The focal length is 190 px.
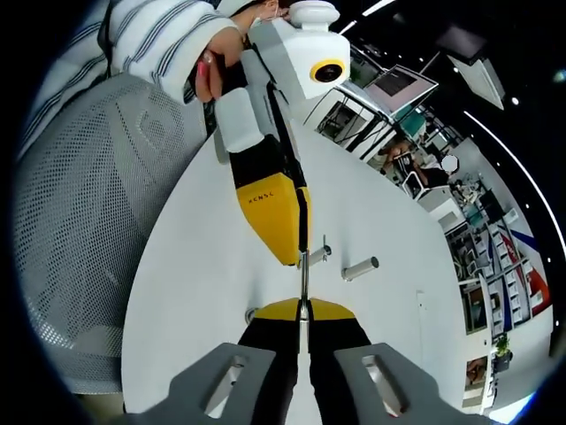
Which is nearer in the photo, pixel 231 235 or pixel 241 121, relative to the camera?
pixel 241 121

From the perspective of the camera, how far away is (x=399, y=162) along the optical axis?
194.2 centimetres

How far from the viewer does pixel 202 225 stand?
22.4 centimetres

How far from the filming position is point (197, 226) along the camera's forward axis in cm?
22.0

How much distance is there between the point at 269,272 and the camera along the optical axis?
0.785 feet

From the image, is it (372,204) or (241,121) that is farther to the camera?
(372,204)

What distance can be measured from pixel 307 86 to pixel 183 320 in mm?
252

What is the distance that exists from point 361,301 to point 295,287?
5.20 inches

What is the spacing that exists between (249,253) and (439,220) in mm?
3915

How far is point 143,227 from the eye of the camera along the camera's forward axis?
0.655ft

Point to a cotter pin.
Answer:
(304, 282)

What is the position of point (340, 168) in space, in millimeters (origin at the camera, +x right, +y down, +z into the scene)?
(124, -132, 489)

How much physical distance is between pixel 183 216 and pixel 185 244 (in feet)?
0.130

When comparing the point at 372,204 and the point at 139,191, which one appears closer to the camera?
the point at 139,191

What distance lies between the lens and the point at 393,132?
5.878ft

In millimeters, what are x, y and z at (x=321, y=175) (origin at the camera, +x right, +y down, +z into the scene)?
(62, -95, 420)

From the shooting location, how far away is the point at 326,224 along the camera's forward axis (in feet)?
1.127

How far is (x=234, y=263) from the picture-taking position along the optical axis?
0.727 ft
